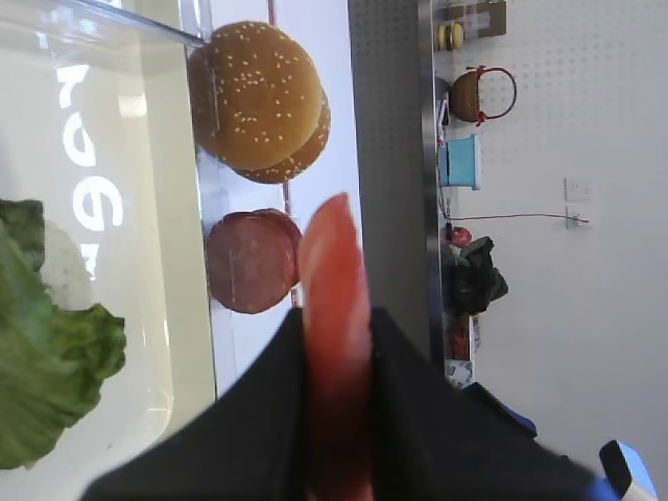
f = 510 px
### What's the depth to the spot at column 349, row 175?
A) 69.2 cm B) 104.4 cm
A

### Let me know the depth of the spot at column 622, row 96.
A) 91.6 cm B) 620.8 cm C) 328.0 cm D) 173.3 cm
D

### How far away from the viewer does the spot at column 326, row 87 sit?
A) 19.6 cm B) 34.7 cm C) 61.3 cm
C

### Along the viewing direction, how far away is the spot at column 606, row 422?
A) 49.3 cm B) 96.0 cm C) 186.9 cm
C

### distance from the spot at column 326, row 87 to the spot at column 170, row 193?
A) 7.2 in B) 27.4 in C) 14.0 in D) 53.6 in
C

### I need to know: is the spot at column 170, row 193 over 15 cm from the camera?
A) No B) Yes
B

